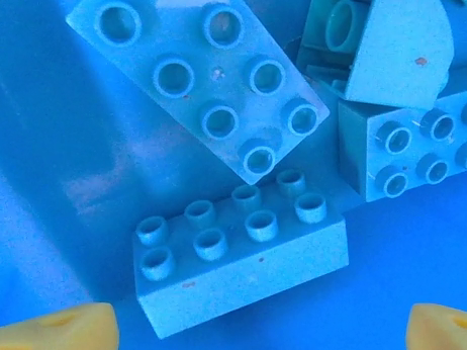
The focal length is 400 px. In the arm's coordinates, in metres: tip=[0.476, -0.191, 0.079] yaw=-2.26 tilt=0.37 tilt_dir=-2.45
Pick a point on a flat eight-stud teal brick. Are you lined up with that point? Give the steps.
Flat eight-stud teal brick: pixel (241, 252)
Going straight down, the gripper lands at: (230, 259)
Gap right in the picture ≈ 0.004 m
Gap up in the picture ≈ 0.000 m
Picture right, in the arm's axes = (cos(yaw), sin(yaw)) = (cos(-2.26), sin(-2.26)) = (-0.636, -0.772)
Picture up, in the arm's axes = (-sin(yaw), cos(yaw)) = (0.772, -0.636)
Move = gap right · picture right + gap up · picture up = 0.004 · (-0.636, -0.772) + 0.000 · (0.772, -0.636) = (-0.003, -0.003) m
New position = tip + move = (0.476, -0.191) + (-0.003, -0.003) = (0.473, -0.194) m
Length of the move = √((-0.003)² + (-0.003)²) = 0.004 m
Lined up (within 0.02 m)? 0.004 < 0.02, so yes
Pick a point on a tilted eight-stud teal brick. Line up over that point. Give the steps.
Tilted eight-stud teal brick: pixel (195, 45)
Going straight down, the gripper lands at: (230, 259)
Gap right in the picture ≈ -0.004 m
Gap up in the picture ≈ 0.058 m
Picture right, in the arm's axes = (cos(yaw), sin(yaw)) = (cos(-2.26), sin(-2.26)) = (-0.636, -0.772)
Picture up, in the arm's axes = (-sin(yaw), cos(yaw)) = (0.772, -0.636)
Move = gap right · picture right + gap up · picture up = -0.004 · (-0.636, -0.772) + 0.058 · (0.772, -0.636) = (0.047, -0.034) m
New position = tip + move = (0.476, -0.191) + (0.047, -0.034) = (0.523, -0.225) m
Length of the move = √(0.047² + (-0.034)²) = 0.058 m
Already lined up (within 0.02 m)? 0.058 ≥ 0.02, so no
